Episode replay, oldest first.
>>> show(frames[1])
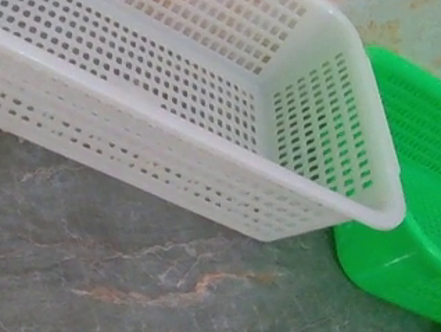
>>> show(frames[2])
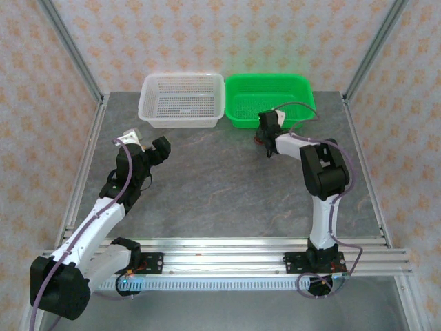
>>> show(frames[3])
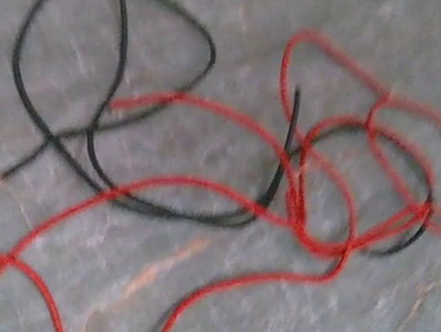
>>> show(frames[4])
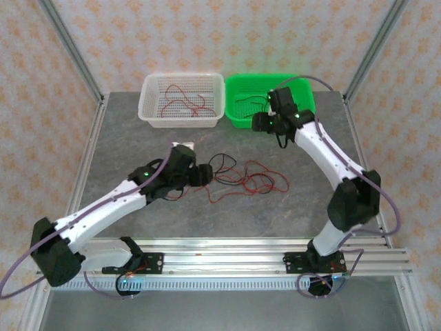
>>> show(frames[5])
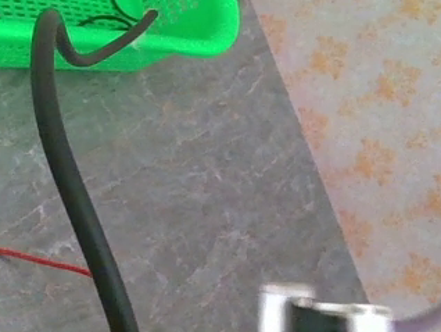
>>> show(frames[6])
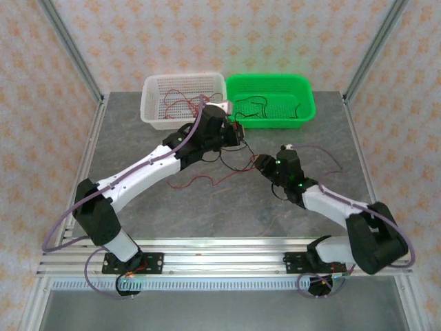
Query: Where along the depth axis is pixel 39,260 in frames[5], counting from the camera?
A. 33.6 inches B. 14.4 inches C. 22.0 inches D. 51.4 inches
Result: B.
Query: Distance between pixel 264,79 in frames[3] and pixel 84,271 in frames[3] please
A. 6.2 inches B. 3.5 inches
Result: A.
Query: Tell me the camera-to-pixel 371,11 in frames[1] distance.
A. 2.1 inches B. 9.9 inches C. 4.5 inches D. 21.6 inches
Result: D.
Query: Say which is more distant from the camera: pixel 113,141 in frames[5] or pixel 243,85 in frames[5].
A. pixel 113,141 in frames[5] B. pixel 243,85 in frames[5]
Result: B.
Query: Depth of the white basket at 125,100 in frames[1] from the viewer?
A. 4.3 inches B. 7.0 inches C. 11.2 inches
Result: C.
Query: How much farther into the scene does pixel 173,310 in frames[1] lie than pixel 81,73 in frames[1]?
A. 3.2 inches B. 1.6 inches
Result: A.
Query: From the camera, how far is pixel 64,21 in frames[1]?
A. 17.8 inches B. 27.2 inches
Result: A.
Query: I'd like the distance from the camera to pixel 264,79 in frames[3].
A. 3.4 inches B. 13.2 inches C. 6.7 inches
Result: B.
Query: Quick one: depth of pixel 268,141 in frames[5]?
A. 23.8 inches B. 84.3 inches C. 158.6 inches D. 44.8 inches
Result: A.
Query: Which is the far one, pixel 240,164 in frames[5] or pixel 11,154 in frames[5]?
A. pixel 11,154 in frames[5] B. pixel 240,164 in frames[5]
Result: B.
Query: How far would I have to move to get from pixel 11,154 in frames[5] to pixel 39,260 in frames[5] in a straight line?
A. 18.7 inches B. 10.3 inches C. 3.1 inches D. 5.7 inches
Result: C.
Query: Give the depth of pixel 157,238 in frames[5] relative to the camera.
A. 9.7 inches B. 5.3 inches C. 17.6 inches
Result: C.
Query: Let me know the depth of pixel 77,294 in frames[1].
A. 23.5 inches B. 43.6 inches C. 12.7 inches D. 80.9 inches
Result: C.
